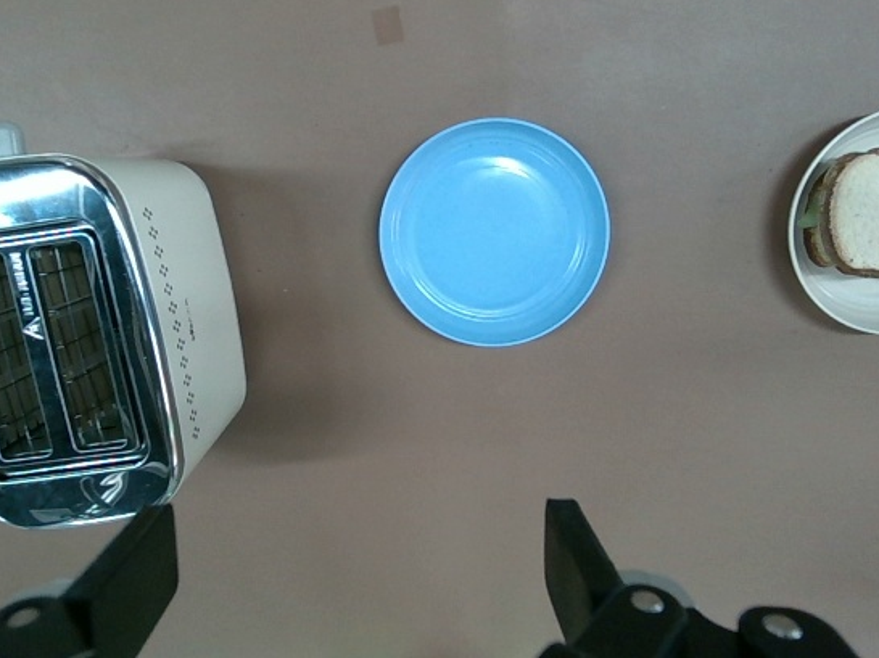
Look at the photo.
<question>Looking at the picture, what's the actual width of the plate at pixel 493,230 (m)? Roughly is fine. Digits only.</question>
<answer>0.20</answer>
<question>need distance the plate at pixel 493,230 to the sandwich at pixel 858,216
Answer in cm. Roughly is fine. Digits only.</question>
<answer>30</answer>
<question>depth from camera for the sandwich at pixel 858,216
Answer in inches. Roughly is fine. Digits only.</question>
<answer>20</answer>
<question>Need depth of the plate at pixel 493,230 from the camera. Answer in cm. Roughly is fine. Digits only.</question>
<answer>55</answer>
